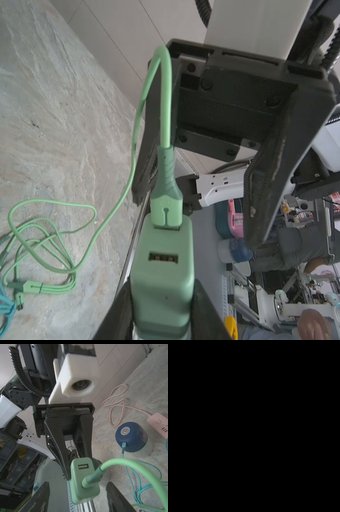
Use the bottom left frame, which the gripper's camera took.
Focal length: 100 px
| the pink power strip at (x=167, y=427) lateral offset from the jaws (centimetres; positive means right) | 28.3 |
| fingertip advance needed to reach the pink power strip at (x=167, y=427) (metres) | 0.216 |
